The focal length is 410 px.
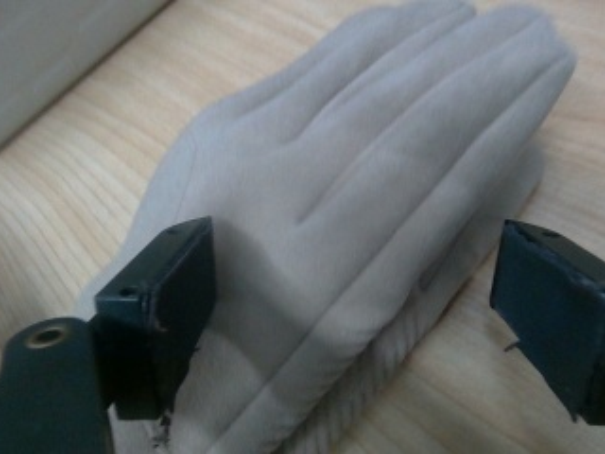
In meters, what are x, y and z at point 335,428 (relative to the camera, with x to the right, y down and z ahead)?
(0.007, 0.045, 0.091)

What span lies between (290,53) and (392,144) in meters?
0.119

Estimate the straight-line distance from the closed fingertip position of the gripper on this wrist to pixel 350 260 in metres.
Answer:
0.029

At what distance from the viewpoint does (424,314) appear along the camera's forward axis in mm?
104

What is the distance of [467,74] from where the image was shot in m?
0.096

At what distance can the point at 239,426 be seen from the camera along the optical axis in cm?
8.2

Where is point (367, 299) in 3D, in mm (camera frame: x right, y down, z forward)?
(13, 15, 82)

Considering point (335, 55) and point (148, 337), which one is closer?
point (148, 337)

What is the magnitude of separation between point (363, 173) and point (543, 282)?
0.132 feet

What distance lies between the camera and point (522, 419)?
0.313 feet

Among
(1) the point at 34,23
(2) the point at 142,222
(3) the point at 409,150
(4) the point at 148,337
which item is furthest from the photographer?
(1) the point at 34,23

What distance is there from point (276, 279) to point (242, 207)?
0.060 feet

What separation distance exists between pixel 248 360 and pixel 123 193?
12.0cm

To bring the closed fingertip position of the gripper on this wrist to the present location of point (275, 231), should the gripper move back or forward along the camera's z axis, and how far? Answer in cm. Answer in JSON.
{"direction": "back", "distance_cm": 2.5}

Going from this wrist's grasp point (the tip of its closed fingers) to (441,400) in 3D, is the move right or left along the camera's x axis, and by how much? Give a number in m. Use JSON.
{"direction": "right", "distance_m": 0.023}

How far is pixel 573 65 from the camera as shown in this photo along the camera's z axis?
0.291 ft

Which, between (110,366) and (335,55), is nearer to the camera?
(110,366)

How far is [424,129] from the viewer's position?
92mm

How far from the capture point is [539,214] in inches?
4.37

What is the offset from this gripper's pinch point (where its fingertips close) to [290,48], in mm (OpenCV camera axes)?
(-17, -89, 77)

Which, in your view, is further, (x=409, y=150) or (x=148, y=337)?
(x=409, y=150)

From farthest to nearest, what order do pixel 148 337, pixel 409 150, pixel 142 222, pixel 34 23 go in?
pixel 34 23 → pixel 142 222 → pixel 409 150 → pixel 148 337

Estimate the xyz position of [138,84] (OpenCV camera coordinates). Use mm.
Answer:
(-84, -74, 213)

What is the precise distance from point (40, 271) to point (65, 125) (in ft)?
0.281

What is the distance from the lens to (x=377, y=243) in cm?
8.3

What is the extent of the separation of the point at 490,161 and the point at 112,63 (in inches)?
8.62

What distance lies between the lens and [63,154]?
8.02 inches
